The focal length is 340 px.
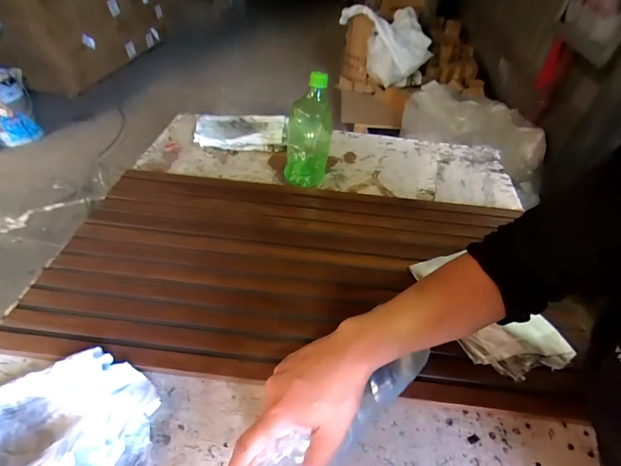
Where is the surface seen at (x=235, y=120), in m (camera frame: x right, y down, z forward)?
(-0.182, -0.274, 0.824)

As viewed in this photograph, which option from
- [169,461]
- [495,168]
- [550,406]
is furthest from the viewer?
[495,168]

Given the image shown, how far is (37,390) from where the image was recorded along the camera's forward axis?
37.9cm

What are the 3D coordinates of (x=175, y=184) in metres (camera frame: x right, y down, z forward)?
(-0.253, -0.092, 0.637)

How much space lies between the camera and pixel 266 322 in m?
0.447

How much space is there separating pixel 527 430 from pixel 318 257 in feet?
1.098

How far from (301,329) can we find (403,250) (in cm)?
22.2

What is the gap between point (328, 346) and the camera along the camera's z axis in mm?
294

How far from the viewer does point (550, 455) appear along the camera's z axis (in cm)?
37.3

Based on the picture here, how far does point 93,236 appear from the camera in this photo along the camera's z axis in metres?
0.540

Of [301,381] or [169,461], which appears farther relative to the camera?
[169,461]

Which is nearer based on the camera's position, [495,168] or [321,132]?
[321,132]

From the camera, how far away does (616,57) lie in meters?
1.496

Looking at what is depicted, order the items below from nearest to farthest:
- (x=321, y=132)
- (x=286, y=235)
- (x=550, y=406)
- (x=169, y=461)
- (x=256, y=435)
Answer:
(x=256, y=435) < (x=169, y=461) < (x=550, y=406) < (x=286, y=235) < (x=321, y=132)

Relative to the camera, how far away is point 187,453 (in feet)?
1.164

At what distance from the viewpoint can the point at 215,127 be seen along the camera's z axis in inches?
31.02

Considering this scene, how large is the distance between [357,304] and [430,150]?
0.523m

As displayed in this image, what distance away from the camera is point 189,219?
578 mm

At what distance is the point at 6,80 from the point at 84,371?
254.6 centimetres

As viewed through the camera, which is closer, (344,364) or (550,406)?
(344,364)

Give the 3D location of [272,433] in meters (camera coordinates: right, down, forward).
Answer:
(-0.031, 0.161, 0.272)

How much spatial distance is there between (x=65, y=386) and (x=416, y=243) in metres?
0.515

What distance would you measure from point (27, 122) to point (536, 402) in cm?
291.0
